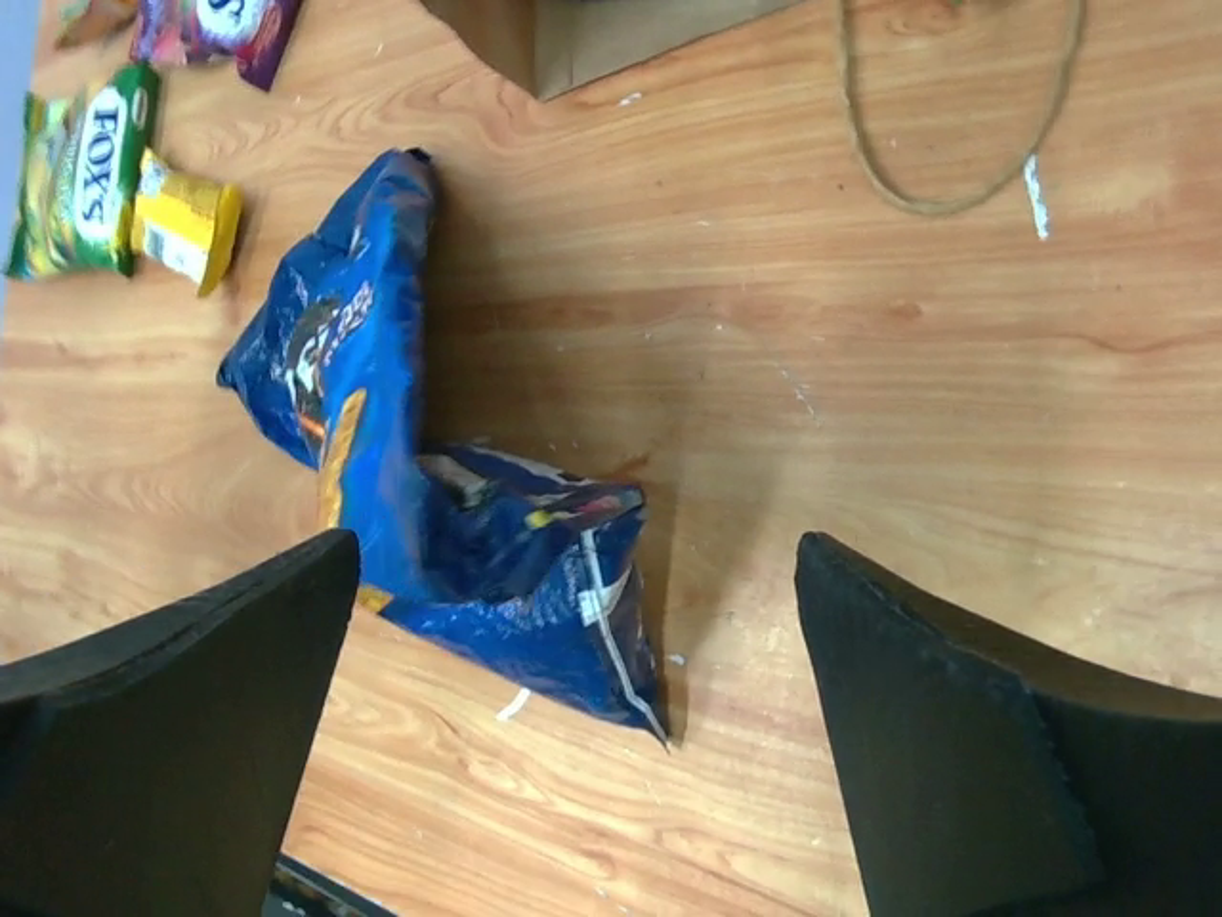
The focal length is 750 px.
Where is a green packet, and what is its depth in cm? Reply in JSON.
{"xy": [86, 142], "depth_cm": 48.0}
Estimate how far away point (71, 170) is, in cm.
48.3
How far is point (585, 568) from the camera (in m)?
0.207
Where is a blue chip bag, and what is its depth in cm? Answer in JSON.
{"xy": [493, 553], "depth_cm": 19.4}
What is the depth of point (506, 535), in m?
0.196
